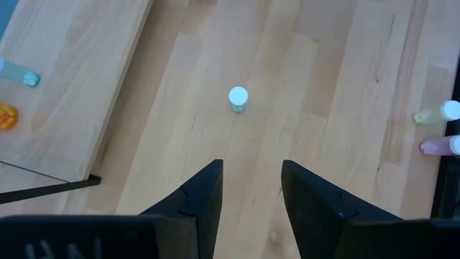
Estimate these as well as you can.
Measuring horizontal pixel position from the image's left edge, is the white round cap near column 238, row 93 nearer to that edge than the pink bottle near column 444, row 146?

yes

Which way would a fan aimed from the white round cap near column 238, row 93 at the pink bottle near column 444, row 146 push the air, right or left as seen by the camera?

right

